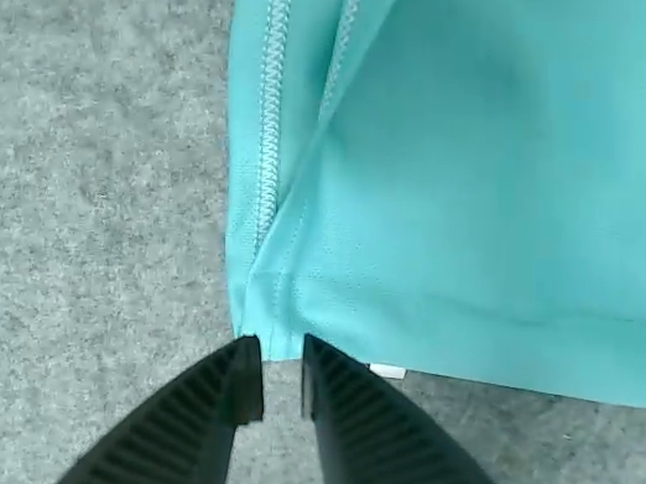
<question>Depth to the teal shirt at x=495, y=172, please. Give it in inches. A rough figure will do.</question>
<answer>8 in</answer>
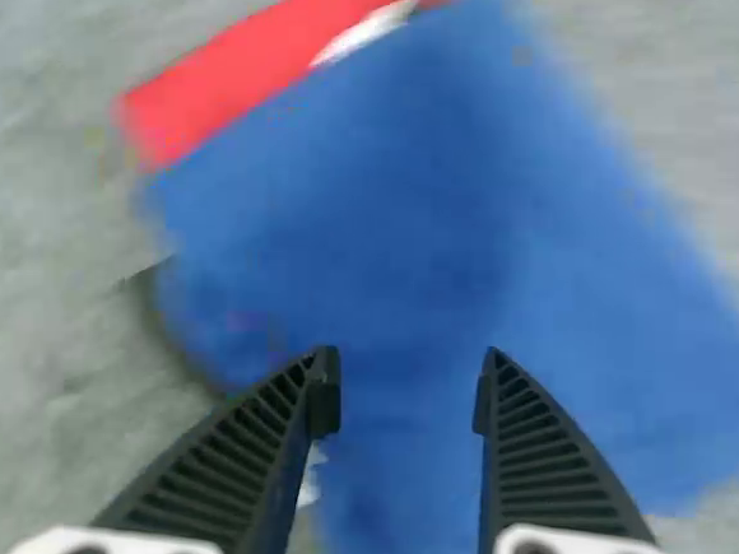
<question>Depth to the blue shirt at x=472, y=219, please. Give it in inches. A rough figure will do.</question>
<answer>7 in</answer>
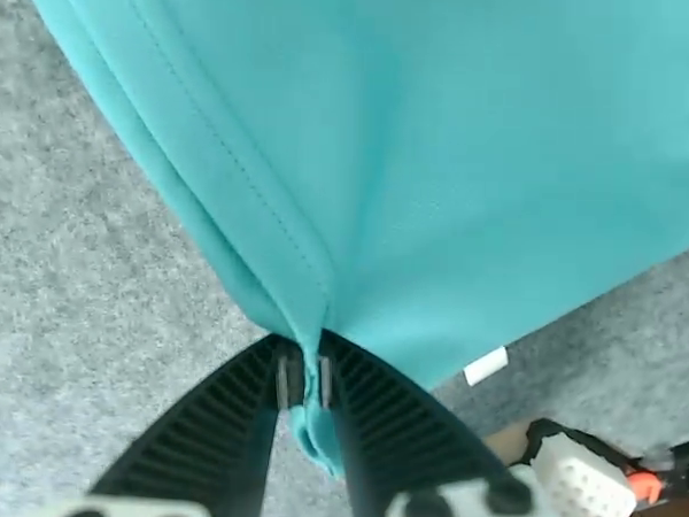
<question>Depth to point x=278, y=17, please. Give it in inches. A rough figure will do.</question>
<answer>5 in</answer>
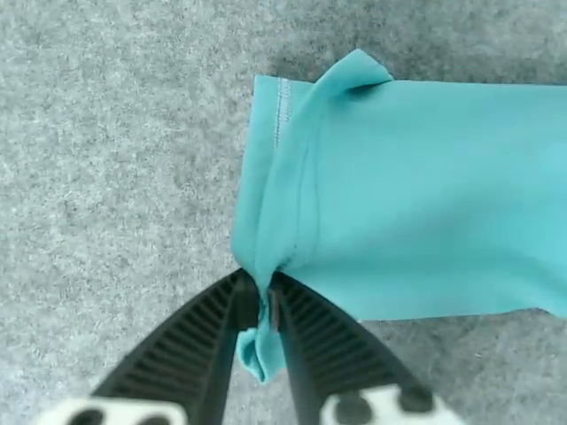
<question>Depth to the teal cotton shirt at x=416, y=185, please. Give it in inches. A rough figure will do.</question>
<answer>7 in</answer>
